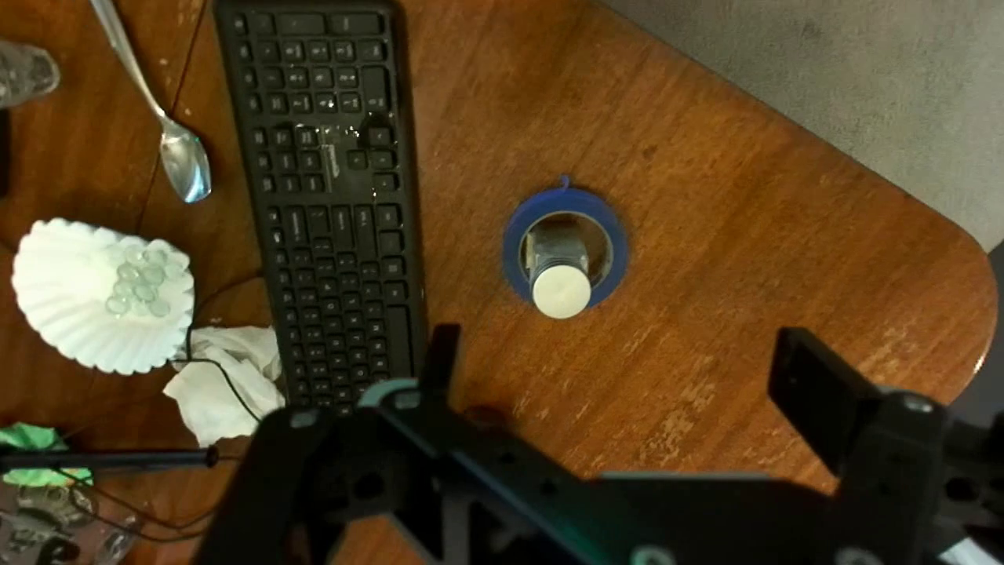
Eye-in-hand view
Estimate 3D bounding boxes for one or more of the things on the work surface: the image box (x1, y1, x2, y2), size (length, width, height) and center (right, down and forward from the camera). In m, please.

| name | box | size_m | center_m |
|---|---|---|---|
| white scalloped dish | [12, 218, 194, 374] | [0.149, 0.132, 0.050] | [-0.342, 0.007, 0.519] |

